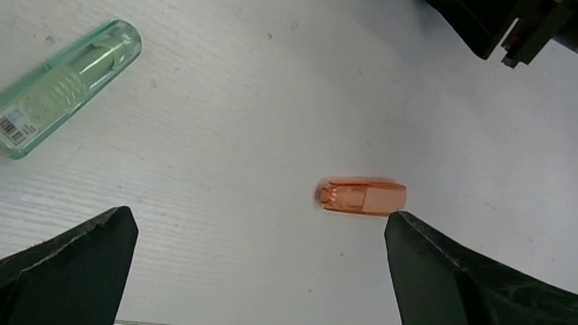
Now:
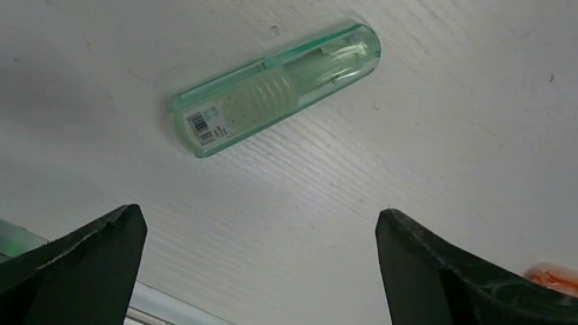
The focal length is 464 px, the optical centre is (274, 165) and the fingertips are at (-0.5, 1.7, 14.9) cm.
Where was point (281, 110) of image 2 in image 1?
[76, 100]
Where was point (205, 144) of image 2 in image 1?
[18, 144]
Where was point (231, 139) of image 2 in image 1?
[41, 134]
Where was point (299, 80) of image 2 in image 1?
[84, 72]
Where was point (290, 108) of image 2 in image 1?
[84, 97]
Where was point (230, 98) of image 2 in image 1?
[28, 98]
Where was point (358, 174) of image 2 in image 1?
[160, 143]
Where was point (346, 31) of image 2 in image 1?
[108, 26]
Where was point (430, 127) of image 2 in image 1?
[201, 91]
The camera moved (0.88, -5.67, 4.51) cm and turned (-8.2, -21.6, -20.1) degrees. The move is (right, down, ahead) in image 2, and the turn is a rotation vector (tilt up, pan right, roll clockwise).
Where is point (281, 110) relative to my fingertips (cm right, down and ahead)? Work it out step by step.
Same point in image 1: (76, 100)
Lens distortion: small
Corrected for the turn = (76, 100) rotated by (8.2, 21.6, 20.1) degrees = (299, 5)
Shift in y = 5 - 110 = -105 px
Pixels from centre = 5 - 165 = -160 px
Depth = (focal length · move down - pixels from centre · move ahead) / shift = (464 · (-5.67) - (-160) · 4.51) / (-105) = (-2630.88 - (-721.6)) / (-105) = -1909.28 / (-105) = 18.2 cm
Right of the camera = (x - centre x) · depth / focal length = (281 - 274) · 18.2 / 464 = 0.3 cm
Down from the camera = (y - centre y) · depth / focal length = (110 - 165) · 18.2 / 464 = -2.2 cm
From the fingertips = (right, down, depth) - fingertips = (0.3, -2.2, 18.2) - (-0.5, 1.7, 14.9) = (0.8, -3.9, 3.3) cm
Is that point where the fingertips would close? no
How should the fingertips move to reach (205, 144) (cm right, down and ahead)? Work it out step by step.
Same point in image 1: (18, 144)
Lens distortion: small
Corrected for the turn = (18, 144) rotated by (8.2, 21.6, 20.1) degrees = (239, 33)
Shift in y = 33 - 144 = -111 px
Pixels from centre = 33 - 165 = -132 px
Depth = (focal length · move down - pixels from centre · move ahead) / shift = (464 · (-5.67) - (-132) · 4.51) / (-111) = (-2630.88 - (-595.32)) / (-111) = -2035.56 / (-111) = 18.3 cm
Right of the camera = (x - centre x) · depth / focal length = (205 - 274) · 18.3 / 464 = -2.7 cm
Down from the camera = (y - centre y) · depth / focal length = (144 - 165) · 18.3 / 464 = -0.8 cm
From the fingertips = (right, down, depth) - fingertips = (-2.7, -0.8, 18.3) - (-0.5, 1.7, 14.9) = (-2.2, -2.5, 3.4) cm
Is that point where the fingertips would close? no
